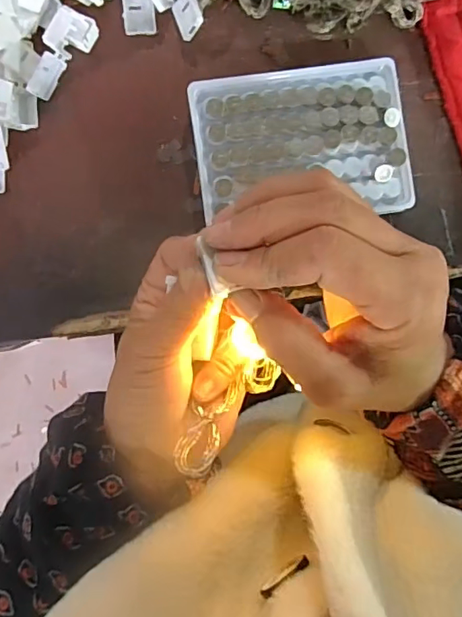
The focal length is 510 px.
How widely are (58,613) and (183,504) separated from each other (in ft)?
0.220

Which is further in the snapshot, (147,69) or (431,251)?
(147,69)

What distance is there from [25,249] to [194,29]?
0.177 m

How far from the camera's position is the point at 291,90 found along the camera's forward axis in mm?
303

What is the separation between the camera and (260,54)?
1.077 feet

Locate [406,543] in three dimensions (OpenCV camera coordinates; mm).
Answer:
(76, 101, 238)

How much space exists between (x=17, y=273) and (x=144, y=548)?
18.8 cm

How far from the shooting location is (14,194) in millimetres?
323

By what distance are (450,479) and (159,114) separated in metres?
0.267

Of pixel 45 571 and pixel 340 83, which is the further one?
pixel 340 83

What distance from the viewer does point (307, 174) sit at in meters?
0.205

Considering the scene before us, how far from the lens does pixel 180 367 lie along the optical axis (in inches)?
9.37

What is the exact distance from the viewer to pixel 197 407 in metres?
0.251

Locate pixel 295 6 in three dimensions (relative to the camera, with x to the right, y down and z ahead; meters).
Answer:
(0.041, -0.194, 0.314)

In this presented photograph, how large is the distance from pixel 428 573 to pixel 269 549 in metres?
0.071

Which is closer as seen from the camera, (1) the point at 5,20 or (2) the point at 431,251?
(2) the point at 431,251

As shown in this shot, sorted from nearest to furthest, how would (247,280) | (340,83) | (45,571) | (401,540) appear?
(247,280), (401,540), (45,571), (340,83)

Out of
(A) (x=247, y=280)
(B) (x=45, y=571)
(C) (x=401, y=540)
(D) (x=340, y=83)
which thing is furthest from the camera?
(D) (x=340, y=83)

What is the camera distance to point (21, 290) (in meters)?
0.328

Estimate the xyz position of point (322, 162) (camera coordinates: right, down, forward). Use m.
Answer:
(0.057, -0.093, 0.316)

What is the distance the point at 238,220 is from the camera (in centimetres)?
20.0

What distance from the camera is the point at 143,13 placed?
0.313 metres
